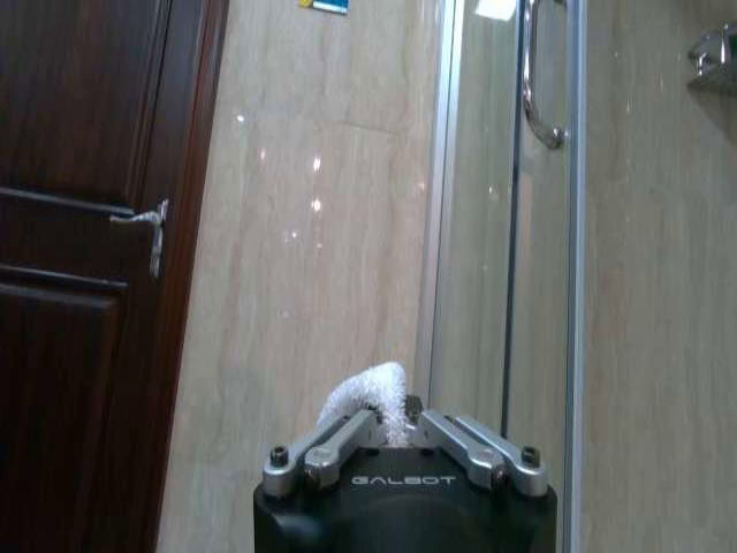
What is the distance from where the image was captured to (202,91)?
80.6 centimetres

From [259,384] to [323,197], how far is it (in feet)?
1.016

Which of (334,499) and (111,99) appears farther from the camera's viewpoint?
(111,99)

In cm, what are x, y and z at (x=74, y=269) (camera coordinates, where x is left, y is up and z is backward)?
(66.9, 2.5, -82.5)

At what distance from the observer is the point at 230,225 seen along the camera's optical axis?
0.760 m

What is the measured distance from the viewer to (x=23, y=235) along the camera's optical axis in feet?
2.697

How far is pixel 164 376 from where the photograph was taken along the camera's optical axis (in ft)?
2.381

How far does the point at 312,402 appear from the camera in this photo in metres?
0.735

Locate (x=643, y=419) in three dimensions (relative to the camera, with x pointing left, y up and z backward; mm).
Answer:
(-574, -217, -794)

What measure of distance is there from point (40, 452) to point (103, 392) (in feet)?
0.486

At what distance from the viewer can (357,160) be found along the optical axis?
2.618ft

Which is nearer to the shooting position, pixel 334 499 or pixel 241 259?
pixel 334 499

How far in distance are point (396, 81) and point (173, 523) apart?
0.811 m

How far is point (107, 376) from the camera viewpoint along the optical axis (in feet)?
2.658

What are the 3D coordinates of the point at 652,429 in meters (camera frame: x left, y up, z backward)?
(-0.591, -0.231, -0.792)

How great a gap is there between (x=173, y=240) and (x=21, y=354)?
15.64 inches

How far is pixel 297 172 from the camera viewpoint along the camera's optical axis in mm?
781

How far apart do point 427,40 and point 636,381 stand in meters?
0.734

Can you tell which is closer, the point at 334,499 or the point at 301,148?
the point at 334,499

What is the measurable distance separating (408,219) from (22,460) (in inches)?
35.32

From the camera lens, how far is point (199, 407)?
2.372ft
